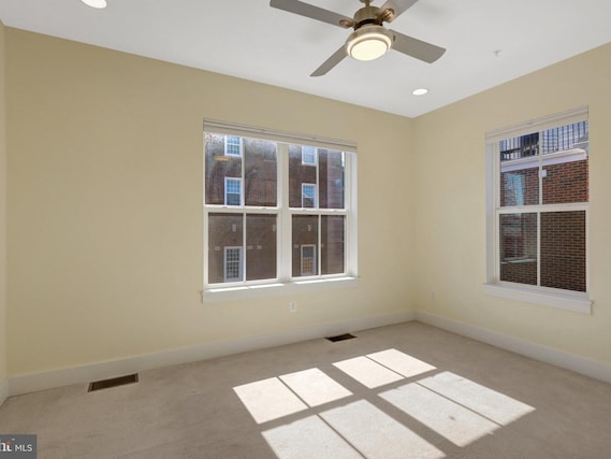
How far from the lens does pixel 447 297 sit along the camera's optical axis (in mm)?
4040

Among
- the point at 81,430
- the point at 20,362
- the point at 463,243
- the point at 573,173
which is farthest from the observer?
the point at 463,243

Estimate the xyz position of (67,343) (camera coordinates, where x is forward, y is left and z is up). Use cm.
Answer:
(262, 191, -91)

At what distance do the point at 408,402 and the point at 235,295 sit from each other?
5.89 feet

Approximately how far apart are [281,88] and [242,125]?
2.08ft

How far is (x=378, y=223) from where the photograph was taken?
4.19 meters

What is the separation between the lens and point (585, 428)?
202 centimetres

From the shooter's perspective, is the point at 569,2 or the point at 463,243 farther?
the point at 463,243

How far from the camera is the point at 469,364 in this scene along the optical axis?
9.77ft

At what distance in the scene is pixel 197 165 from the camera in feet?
10.2

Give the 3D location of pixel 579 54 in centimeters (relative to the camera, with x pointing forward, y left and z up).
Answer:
(281, -236, 151)

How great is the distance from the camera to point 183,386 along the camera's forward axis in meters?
2.58

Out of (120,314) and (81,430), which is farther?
(120,314)

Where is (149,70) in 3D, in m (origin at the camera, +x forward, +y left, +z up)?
(2.91, 1.38, 1.41)

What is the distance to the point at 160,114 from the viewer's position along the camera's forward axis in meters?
2.95

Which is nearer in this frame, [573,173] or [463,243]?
[573,173]

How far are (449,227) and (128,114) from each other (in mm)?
3641

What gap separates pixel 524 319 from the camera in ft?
10.7

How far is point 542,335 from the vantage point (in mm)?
3097

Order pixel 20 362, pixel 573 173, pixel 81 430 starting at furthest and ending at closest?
pixel 573 173 → pixel 20 362 → pixel 81 430

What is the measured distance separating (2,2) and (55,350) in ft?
8.20

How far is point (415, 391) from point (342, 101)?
312cm

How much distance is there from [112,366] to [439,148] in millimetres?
4199
